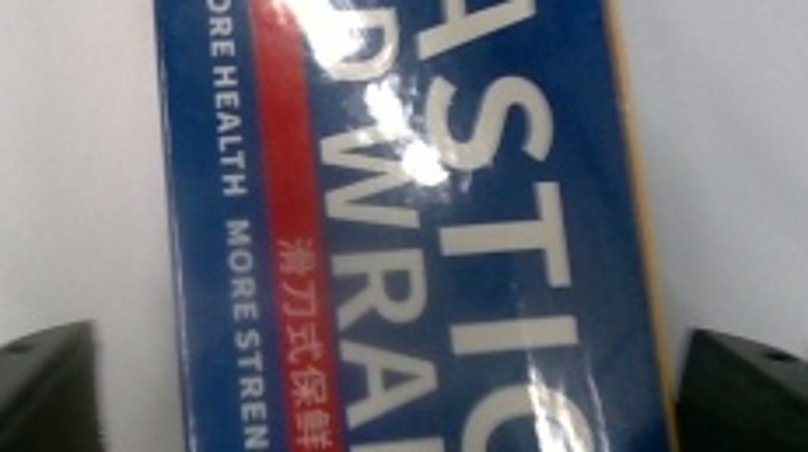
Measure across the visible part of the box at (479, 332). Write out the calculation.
Real size ≈ 5.5 cm
Edge pixels: (182, 357), (660, 317)
Apparent size = √((660 - 182)² + (357 - 317)²) = 480 px
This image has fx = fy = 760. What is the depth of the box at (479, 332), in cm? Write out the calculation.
Distance from the camera = focal length · real size / apparent size = 760 · 5.5 / 480 = 8.7 cm
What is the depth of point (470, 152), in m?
0.088
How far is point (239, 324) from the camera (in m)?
0.084
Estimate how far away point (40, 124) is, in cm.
13.3
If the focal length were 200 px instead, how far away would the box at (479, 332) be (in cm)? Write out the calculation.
Distance from the camera = focal length · real size / apparent size = 200 · 5.5 / 480 = 2.3 cm
